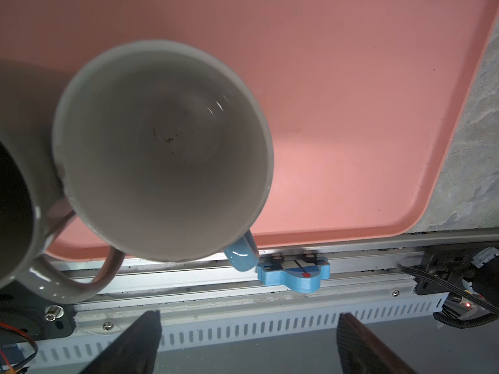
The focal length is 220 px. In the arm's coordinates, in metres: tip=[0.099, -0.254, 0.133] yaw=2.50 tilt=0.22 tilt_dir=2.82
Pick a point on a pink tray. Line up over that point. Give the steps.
Pink tray: at (355, 62)
Where the gripper would land: (237, 251)
Error right in the image ≈ 0.113 m
Error up in the image ≈ 0.103 m
Image right, in the arm's axes = (cos(yaw), sin(yaw)) = (cos(2.50), sin(2.50)) = (-0.801, 0.598)
Image up, in the arm's axes = (-sin(yaw), cos(yaw)) = (-0.598, -0.801)
Move = error right × image right + error up × image up = 0.113 × (-0.801, 0.598) + 0.103 × (-0.598, -0.801) = (-0.152, -0.015) m
New position = tip + move = (0.099, -0.254) + (-0.152, -0.015) = (-0.053, -0.269) m
Distance to move = √((-0.152)² + (-0.015)²) = 0.153 m
Lined up before the move (within 0.02 m)? 0.153 ≥ 0.02, so no
